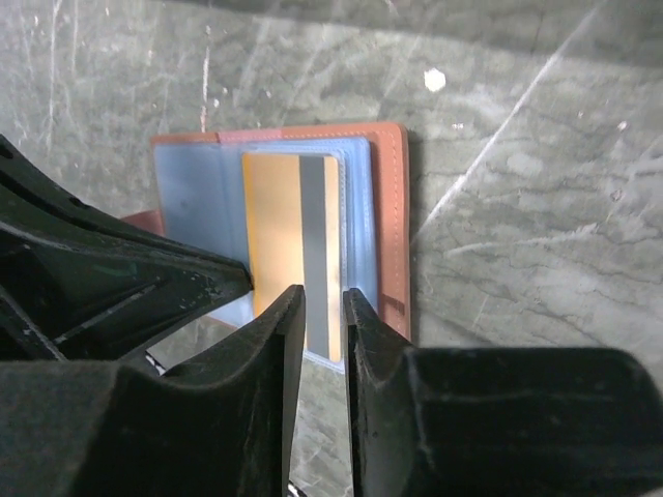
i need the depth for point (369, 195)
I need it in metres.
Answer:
The depth is 0.142 m.
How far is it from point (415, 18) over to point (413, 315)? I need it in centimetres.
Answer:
It's about 10.4 cm.
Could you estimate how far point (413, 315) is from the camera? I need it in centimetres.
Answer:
It's about 15.8 cm away.
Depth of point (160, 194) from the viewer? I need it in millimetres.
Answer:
I'd say 230 mm.
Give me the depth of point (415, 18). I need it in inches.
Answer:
It's 5.2 in away.
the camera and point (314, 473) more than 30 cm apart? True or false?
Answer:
false
